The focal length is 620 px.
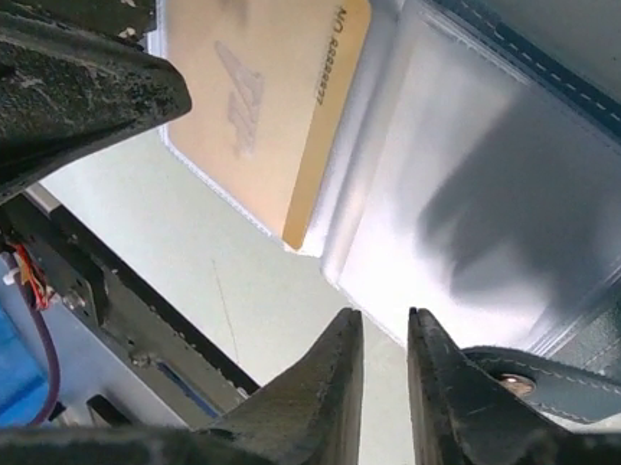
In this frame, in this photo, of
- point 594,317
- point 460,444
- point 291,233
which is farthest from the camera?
point 291,233

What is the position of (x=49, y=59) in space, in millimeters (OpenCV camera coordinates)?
(-49, -33, 125)

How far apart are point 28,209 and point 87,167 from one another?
100mm

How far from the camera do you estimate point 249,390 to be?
0.322m

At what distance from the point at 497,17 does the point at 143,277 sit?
0.830 ft

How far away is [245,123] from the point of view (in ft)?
0.522

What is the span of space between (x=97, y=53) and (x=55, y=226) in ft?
0.846

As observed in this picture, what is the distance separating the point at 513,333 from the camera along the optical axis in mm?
137

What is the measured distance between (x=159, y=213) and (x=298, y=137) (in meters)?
0.134

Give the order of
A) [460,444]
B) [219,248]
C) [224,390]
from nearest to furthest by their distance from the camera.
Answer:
[460,444] → [219,248] → [224,390]

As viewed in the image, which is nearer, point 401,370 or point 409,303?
point 409,303

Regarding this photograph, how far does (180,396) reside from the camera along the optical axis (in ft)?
1.301

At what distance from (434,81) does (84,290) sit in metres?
0.304

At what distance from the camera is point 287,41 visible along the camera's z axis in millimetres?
134

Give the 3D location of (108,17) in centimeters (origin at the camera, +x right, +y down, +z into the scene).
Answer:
(-4.7, -5.1, 15.4)

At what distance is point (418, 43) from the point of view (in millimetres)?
117

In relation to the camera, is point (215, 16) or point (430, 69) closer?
point (430, 69)

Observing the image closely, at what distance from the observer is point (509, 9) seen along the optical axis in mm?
109

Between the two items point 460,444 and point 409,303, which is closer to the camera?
point 460,444

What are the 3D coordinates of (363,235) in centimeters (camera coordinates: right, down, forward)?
(1.4, 0.1, 15.7)

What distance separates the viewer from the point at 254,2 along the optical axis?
13.5cm

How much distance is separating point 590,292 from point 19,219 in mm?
338

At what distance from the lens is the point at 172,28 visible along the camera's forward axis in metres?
0.162
